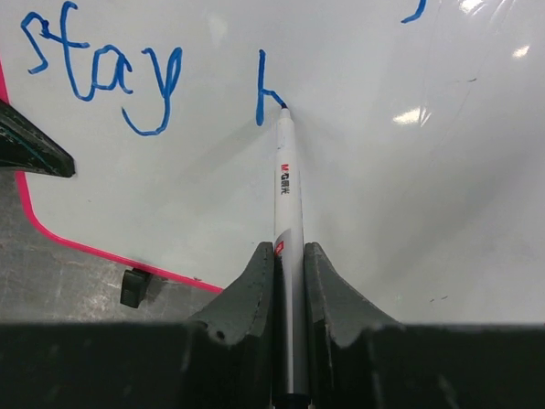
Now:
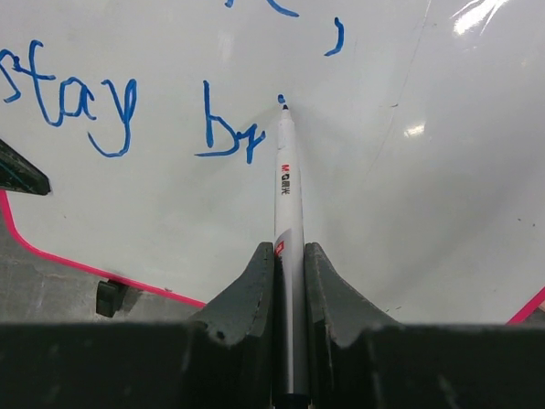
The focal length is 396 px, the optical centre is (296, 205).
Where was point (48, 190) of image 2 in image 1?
[72, 172]
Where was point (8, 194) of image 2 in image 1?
[27, 176]
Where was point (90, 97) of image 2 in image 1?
[127, 68]
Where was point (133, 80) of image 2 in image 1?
[178, 49]
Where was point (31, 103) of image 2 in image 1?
[59, 75]
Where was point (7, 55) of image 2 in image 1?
[35, 19]
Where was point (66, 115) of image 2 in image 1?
[98, 88]
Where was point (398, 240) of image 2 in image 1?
[454, 228]
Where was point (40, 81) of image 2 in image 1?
[71, 50]
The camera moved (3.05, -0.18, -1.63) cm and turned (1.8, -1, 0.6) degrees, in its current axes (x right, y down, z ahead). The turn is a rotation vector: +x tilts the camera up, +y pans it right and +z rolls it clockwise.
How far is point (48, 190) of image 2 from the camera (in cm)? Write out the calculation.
Match in image 1: (72, 172)
Lens distortion: small
With the camera's turn undone = (72, 172) rotated by (-1.8, 1, -0.6) degrees = (81, 187)
Disparity in x = 81 - 48 = 33 px
Pixels from centre = 81 - 296 = -215 px
Depth = (focal length × move right - pixels from centre × move ahead) / disparity = (396 × 3.05 - (-215) × (-1.63)) / 33 = (1207.8 - 350.45) / 33 = 857.35 / 33 = 26.0 cm
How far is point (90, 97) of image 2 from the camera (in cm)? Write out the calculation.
Match in image 1: (127, 68)
Lens distortion: small
With the camera's turn undone = (127, 68) rotated by (-1.8, 1, -0.6) degrees = (135, 84)
Disparity in x = 135 - 90 = 45 px
Pixels from centre = 135 - 296 = -161 px
Depth = (focal length × move right - pixels from centre × move ahead) / disparity = (396 × 3.05 - (-161) × (-1.63)) / 45 = (1207.8 - 262.43) / 45 = 945.37 / 45 = 21.0 cm
